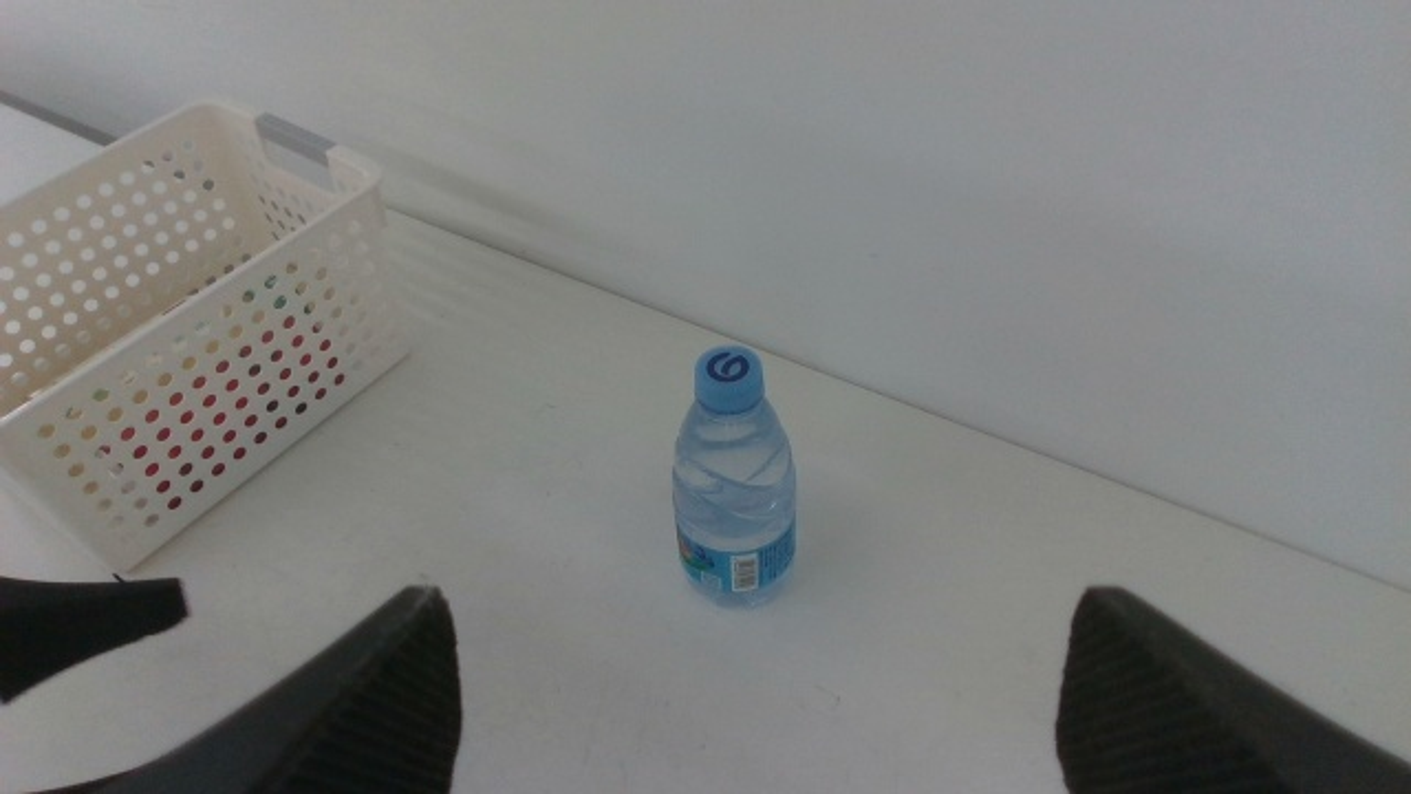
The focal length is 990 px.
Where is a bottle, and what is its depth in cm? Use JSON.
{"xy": [733, 473], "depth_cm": 47.7}
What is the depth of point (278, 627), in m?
0.55
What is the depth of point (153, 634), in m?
0.38
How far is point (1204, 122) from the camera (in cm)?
44.4
